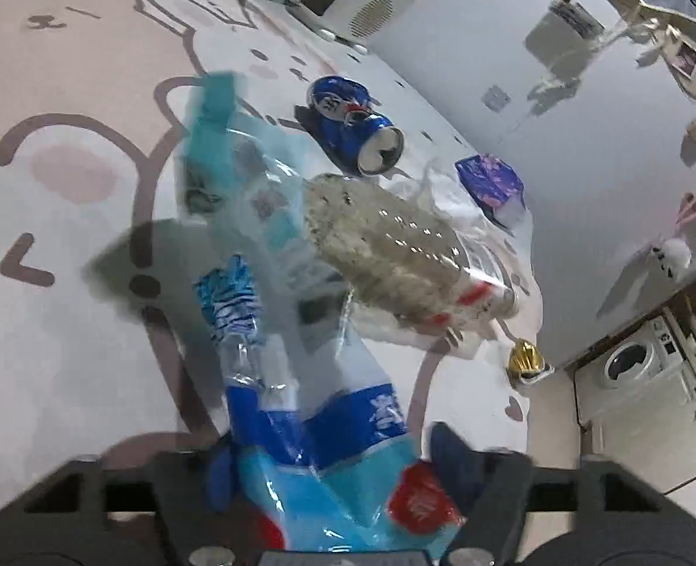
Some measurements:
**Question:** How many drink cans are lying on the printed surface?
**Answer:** One

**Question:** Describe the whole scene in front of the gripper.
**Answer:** A black gripper is over a surface covered in a cartoon animal print, with a blue and white plastic wrapper right in front of it. Other litter lies around, including a dented can, a bottle with murky contents and some small shiny wrappers. A pale wall and a white front-loading machine are visible in the background.

**Question:** In terms of distance from the camera, does the purple packet at (489, 181) exceed the gold foil wrapper at (524, 358)? Reply YES or NO.
**Answer:** YES

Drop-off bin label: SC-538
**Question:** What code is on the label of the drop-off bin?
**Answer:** SC-538

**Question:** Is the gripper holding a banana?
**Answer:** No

